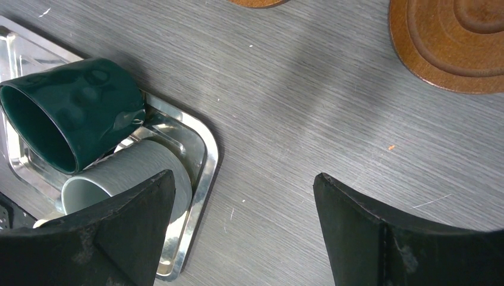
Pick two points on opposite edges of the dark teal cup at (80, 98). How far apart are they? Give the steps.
Actual size: about 11.4 cm
Opposite edges: (23, 138), (123, 69)
Apparent size = sqrt((123 - 23)^2 + (138 - 69)^2) = 121 px
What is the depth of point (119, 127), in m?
0.245
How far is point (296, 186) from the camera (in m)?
0.244
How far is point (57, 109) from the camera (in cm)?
20.1
